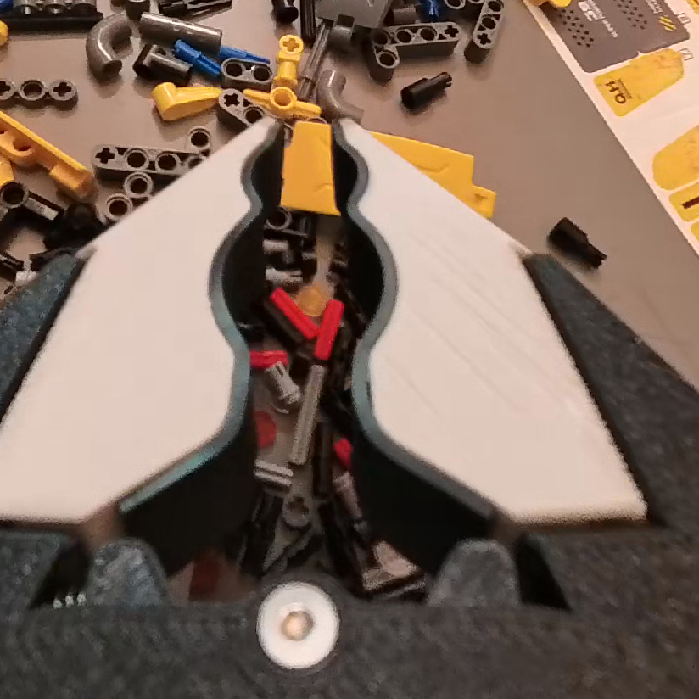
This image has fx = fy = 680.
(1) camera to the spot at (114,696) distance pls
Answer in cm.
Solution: 5.4 cm
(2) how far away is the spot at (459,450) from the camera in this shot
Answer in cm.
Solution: 7.5 cm
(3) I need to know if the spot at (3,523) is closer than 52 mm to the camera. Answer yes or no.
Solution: no
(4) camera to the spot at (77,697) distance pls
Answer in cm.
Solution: 5.4 cm
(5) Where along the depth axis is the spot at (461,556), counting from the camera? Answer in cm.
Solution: 6.6 cm
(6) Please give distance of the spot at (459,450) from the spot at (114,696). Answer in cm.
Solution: 3.7 cm
